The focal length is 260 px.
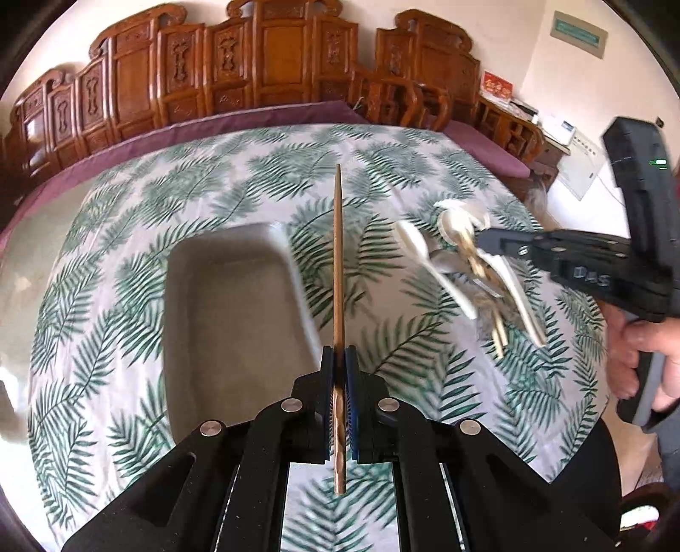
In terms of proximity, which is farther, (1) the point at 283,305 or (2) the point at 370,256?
(2) the point at 370,256

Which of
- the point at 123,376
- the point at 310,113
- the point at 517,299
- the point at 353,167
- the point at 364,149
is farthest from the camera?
the point at 310,113

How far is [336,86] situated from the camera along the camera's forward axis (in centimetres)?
96.1

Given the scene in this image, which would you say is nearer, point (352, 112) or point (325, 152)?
point (325, 152)

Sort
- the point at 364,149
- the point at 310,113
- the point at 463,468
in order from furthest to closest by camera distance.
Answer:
the point at 310,113
the point at 364,149
the point at 463,468

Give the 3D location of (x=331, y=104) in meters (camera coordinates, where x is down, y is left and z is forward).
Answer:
(-0.837, 0.039, 0.972)

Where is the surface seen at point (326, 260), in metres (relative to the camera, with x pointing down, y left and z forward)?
(-0.033, 0.015, 0.301)

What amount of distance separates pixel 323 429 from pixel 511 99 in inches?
80.81

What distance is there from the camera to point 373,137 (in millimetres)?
539

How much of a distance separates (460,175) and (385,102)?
1.715 ft

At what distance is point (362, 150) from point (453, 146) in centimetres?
31.9

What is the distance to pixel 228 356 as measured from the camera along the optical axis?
0.220 metres

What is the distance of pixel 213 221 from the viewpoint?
0.319m

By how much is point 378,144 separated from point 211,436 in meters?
0.602

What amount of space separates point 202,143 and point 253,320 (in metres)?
0.472

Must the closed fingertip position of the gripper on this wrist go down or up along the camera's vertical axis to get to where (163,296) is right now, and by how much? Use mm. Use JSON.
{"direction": "up", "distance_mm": 29}

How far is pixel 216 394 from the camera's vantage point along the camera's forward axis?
198 millimetres

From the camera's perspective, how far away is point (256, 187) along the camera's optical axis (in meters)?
0.371

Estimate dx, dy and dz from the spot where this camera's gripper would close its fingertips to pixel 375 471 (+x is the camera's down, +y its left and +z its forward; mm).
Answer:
(118, -30, 48)

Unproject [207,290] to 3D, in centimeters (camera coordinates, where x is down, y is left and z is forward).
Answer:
(0.1, 14.2, 25.4)

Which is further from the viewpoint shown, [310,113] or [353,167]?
[310,113]

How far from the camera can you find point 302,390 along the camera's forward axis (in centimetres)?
9.1

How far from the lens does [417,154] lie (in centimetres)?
51.9

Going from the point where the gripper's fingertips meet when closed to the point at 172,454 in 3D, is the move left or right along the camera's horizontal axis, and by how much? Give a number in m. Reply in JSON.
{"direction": "left", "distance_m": 0.047}

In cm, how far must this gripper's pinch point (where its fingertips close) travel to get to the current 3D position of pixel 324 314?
13.2

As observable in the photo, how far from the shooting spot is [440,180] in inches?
18.13

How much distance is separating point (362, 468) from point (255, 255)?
23.5 cm
